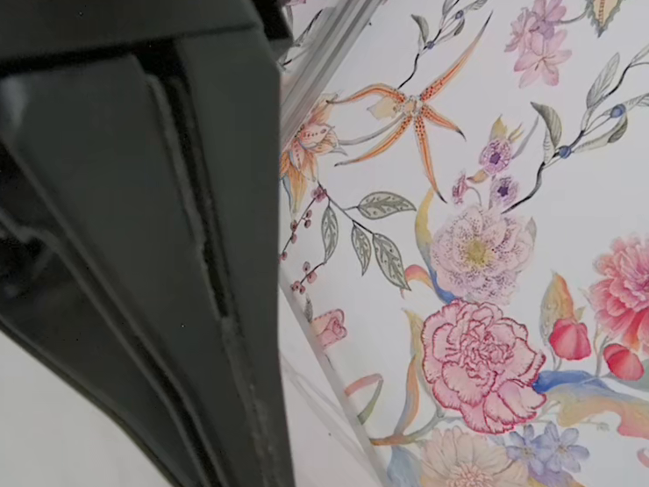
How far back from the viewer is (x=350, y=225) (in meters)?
0.826

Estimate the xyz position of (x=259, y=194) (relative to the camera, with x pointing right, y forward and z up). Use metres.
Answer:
(-0.011, 0.097, 0.007)

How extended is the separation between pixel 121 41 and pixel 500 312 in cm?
63.7

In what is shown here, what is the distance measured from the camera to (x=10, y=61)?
7.1cm

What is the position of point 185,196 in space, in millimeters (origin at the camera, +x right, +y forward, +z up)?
(-21, 87, 6)

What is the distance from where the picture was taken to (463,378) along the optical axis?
682mm

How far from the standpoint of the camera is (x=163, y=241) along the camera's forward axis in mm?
84

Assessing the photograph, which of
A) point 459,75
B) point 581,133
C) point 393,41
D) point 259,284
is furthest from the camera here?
point 393,41

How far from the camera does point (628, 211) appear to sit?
1.964 ft

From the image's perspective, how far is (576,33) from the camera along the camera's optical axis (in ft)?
2.167

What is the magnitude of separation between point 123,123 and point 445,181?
68.2 cm

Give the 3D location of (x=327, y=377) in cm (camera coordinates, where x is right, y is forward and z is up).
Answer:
(0.1, 74.3, -16.3)

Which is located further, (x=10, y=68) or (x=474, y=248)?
(x=474, y=248)

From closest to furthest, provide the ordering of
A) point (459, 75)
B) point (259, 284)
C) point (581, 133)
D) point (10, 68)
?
point (10, 68), point (259, 284), point (581, 133), point (459, 75)

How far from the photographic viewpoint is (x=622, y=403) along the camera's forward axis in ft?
1.883

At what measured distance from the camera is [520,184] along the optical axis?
675 millimetres

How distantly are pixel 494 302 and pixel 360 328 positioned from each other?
0.191 metres

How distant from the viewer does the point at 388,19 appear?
2.726ft

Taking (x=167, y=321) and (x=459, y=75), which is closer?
(x=167, y=321)

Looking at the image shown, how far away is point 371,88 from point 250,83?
76.2cm

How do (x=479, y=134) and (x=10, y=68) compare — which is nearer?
(x=10, y=68)

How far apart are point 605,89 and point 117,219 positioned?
25.46 inches

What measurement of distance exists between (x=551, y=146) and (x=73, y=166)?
65.0 cm
